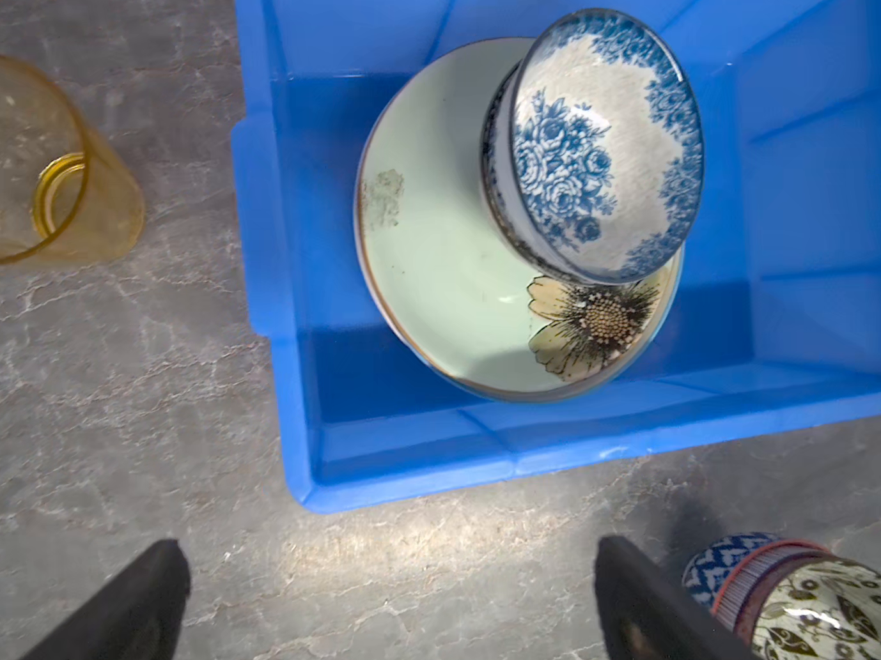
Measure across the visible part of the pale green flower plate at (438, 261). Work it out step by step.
Actual size ~ 20.0 cm
Edge pixels: (397, 93), (603, 381)
Size in pixels = sqrt((603 - 397)**2 + (381 - 93)**2) = 354 px
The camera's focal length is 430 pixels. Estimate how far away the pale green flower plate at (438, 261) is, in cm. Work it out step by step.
Depth = focal length * actual size / size in pixels = 430 * 20.0 / 354 = 24.3 cm
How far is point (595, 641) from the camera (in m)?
0.323
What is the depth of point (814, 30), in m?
0.273
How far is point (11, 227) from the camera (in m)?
0.246
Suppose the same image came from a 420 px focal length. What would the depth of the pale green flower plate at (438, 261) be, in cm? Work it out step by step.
Depth = focal length * actual size / size in pixels = 420 * 20.0 / 354 = 23.7 cm
